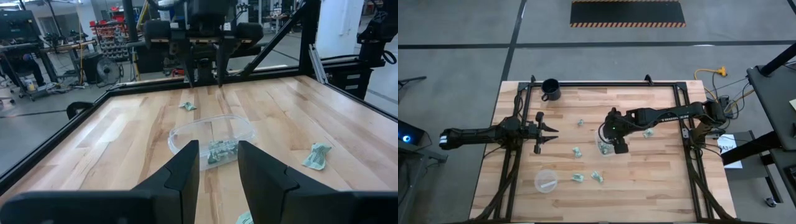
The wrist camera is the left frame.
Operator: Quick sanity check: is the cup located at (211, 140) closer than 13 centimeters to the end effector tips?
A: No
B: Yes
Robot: A: No
